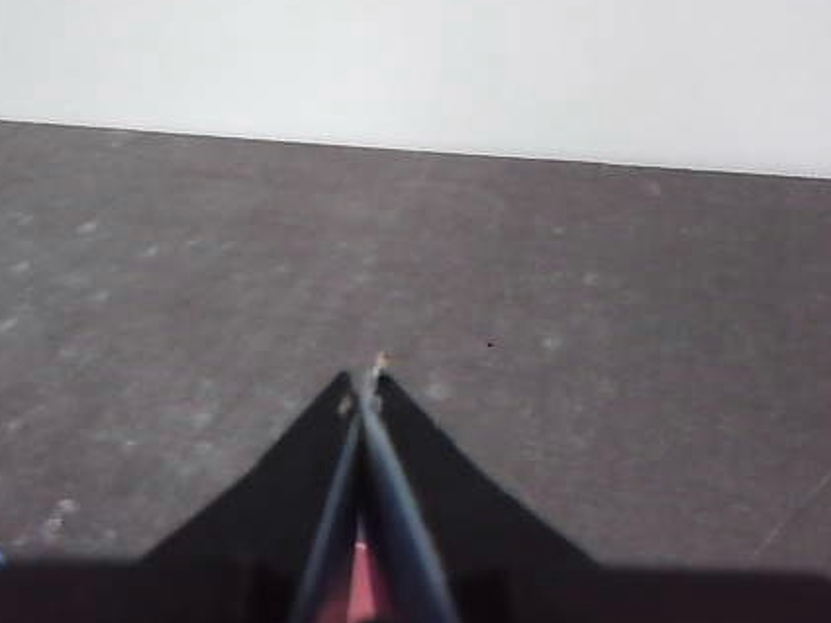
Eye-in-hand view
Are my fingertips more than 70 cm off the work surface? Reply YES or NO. NO.
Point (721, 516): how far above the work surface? 0.0 cm.
